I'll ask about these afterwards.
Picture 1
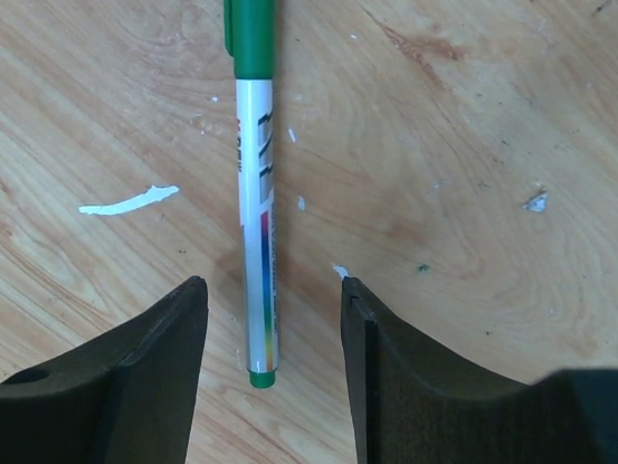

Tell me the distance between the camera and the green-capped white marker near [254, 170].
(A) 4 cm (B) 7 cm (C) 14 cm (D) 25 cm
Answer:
(C) 14 cm
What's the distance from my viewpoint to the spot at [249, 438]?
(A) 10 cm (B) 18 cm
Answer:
(B) 18 cm
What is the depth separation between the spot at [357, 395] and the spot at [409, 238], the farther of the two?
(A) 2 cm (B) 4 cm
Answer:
(B) 4 cm
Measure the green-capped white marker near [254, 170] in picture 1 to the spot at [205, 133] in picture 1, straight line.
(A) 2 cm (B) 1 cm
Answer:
(A) 2 cm
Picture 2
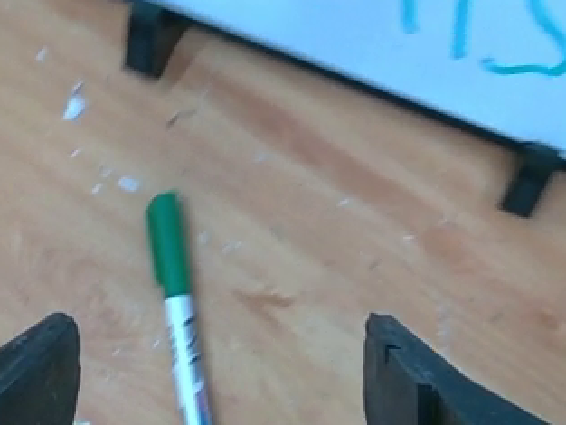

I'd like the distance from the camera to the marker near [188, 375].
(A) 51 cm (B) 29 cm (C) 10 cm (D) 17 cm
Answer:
(B) 29 cm
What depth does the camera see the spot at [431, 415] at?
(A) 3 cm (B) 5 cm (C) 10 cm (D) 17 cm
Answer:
(C) 10 cm
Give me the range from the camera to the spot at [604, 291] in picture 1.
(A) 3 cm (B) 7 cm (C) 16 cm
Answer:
(C) 16 cm
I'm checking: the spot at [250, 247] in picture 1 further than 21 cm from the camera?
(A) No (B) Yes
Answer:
(A) No
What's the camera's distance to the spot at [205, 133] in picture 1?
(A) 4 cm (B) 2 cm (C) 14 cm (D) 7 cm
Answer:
(C) 14 cm
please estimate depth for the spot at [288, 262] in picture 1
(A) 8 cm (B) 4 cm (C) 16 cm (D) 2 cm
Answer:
(C) 16 cm
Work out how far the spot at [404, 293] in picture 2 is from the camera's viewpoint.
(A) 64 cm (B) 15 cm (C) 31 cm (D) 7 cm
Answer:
(C) 31 cm
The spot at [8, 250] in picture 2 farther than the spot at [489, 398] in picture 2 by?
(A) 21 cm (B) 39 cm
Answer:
(A) 21 cm
